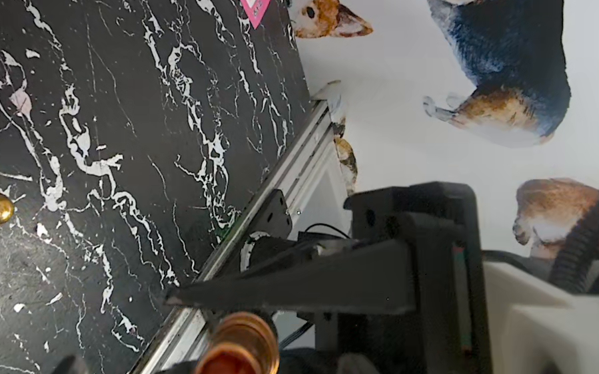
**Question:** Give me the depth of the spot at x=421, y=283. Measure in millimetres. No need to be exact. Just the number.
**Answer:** 154

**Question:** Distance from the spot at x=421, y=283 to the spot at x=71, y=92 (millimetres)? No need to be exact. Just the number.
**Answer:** 300

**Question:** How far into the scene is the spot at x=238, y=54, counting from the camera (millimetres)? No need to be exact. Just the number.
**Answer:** 531

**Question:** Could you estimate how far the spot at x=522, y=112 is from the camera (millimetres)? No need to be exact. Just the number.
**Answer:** 652

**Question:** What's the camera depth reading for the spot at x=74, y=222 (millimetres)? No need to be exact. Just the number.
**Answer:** 346

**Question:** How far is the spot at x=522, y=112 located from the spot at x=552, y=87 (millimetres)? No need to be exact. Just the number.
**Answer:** 48

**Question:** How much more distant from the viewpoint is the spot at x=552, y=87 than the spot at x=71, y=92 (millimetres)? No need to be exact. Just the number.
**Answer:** 286

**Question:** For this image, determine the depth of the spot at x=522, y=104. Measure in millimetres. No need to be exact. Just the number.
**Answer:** 643

